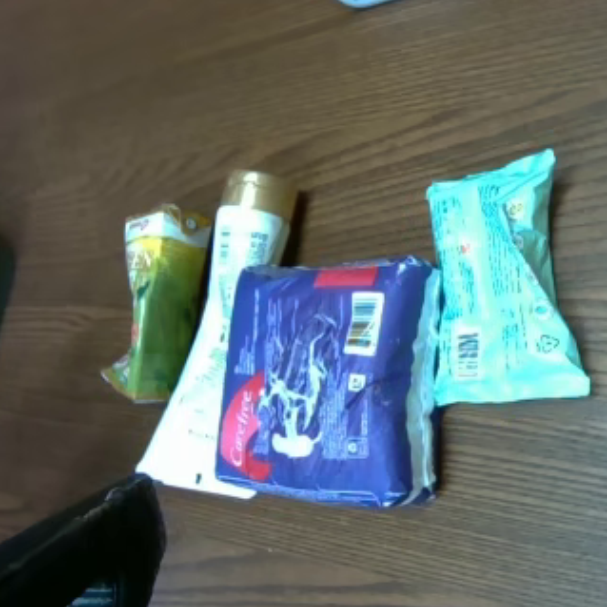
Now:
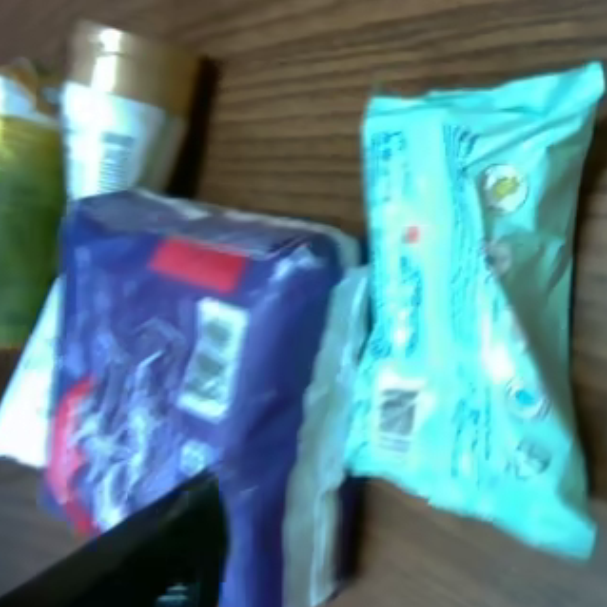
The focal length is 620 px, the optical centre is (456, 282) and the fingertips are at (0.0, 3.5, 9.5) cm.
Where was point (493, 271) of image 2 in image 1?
[516, 247]
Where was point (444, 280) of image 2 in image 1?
[486, 268]
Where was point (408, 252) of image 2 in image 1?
[462, 258]
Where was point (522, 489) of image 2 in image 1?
[547, 360]
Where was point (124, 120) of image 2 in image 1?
[262, 224]
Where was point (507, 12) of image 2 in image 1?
[493, 141]
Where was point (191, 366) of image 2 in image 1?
[349, 331]
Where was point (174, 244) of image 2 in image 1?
[326, 271]
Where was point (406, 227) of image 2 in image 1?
[460, 245]
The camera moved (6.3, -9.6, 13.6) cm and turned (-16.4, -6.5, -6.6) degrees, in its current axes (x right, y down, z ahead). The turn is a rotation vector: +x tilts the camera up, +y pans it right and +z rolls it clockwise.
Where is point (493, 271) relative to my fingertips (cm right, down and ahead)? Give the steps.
Match in image 1: (516, 247)
Lens distortion: small
Without the rotation = (516, 247) rotated by (16.4, 6.5, 6.6) degrees = (609, 71)
Parallax in y = 71 − 271 = -200 px
Pixels from centre = 71 − 282 = -211 px
Depth = (focal length × move down − pixels from centre × move ahead) / parallax = (620 × (-9.6) − (-211) × 13.6) / (-200) = (-5952 − (-2869.6)) / (-200) = -3082.4 / (-200) = 15.4 cm
Right of the camera = (x − centre x) × depth / focal length = (493 − 456) × 15.4 / 620 = 0.9 cm
Down from the camera = (y − centre y) × depth / focal length = (271 − 282) × 15.4 / 620 = -0.3 cm
From the fingertips = (right, down, depth) − fingertips = (0.9, -0.3, 15.4) − (0.0, 3.5, 9.5) = (0.9, -3.8, 5.9) cm
Between the fingers? no
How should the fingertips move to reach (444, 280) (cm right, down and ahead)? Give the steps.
Match in image 1: (486, 268)
Lens distortion: small
Without the rotation = (486, 268) rotated by (16.4, 6.5, 6.6) degrees = (573, 91)
Parallax in y = 91 − 280 = -189 px
Pixels from centre = 91 − 282 = -191 px
Depth = (focal length × move down − pixels from centre × move ahead) / parallax = (620 × (-9.6) − (-191) × 13.6) / (-189) = (-5952 − (-2597.6)) / (-189) = -3354.4 / (-189) = 17.7 cm
Right of the camera = (x − centre x) × depth / focal length = (444 − 456) × 17.7 / 620 = -0.3 cm
Down from the camera = (y − centre y) × depth / focal length = (280 − 282) × 17.7 / 620 = -0.1 cm
From the fingertips = (right, down, depth) − fingertips = (-0.3, -0.1, 17.7) − (0.0, 3.5, 9.5) = (-0.3, -3.6, 8.2) cm
Between the fingers? no
